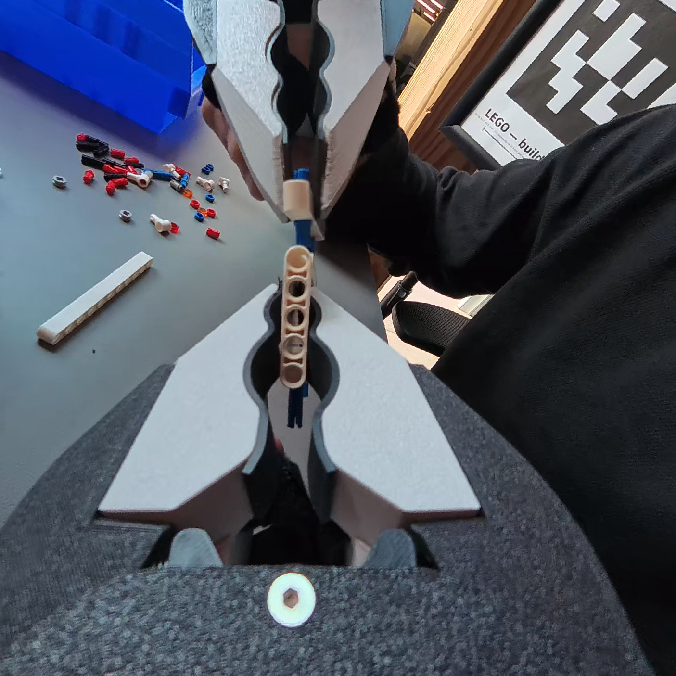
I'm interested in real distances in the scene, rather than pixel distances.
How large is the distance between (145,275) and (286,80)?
0.134m

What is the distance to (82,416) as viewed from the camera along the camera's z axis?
153 millimetres

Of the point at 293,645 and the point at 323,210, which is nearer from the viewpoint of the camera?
the point at 293,645

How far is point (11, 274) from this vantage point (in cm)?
17.5

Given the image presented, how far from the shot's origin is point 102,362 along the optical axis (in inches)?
6.82

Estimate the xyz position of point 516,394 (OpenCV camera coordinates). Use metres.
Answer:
(0.137, 0.044, 0.325)

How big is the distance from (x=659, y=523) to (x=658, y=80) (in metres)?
0.520

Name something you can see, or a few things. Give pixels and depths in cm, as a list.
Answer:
- table (11,418): 13.7 cm
- small loose pins (146,178): 27.9 cm
- loose white beam (95,306): 18.5 cm

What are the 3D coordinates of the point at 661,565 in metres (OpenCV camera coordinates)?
(0.168, 0.120, 0.228)

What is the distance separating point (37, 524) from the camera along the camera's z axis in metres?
0.057

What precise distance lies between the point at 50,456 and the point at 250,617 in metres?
0.134

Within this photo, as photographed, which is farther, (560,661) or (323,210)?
(323,210)

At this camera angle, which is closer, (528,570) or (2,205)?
(528,570)

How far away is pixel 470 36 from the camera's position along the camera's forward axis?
0.642 meters

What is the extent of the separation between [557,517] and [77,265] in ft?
0.773

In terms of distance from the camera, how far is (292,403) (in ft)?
0.396

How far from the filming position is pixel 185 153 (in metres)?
0.357

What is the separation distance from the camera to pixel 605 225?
30.9 cm
